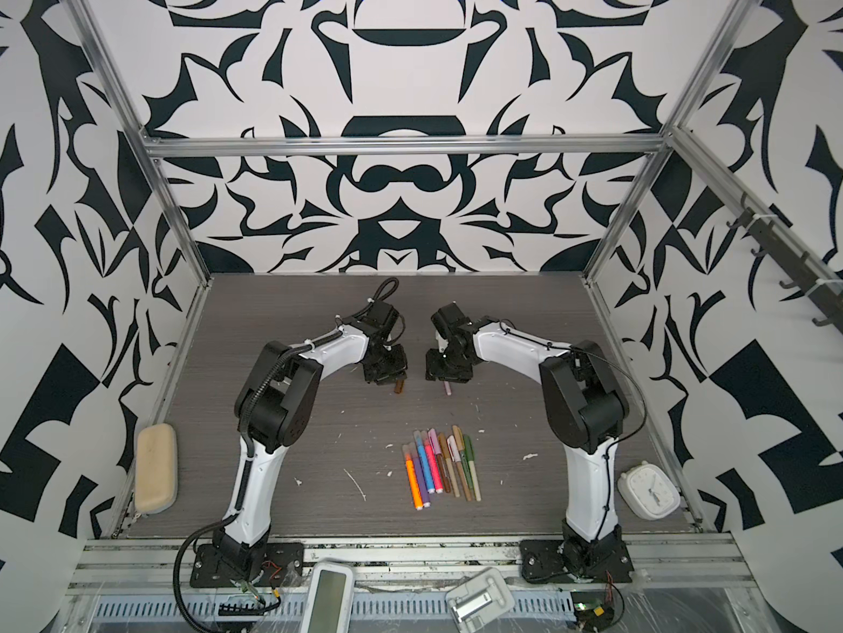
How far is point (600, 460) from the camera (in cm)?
57.9
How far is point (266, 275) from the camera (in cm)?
126.4
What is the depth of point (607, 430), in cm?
55.9
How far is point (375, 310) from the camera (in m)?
0.848
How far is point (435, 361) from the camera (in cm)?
91.4
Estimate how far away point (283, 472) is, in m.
0.640
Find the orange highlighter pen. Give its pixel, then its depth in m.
(413, 482), 0.841 m
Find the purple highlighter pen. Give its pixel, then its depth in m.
(421, 482), 0.840 m
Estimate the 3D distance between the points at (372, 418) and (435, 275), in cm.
51.9
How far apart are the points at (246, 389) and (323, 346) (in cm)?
13.1
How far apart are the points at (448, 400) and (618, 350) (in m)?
0.525
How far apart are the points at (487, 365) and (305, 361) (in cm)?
58.5
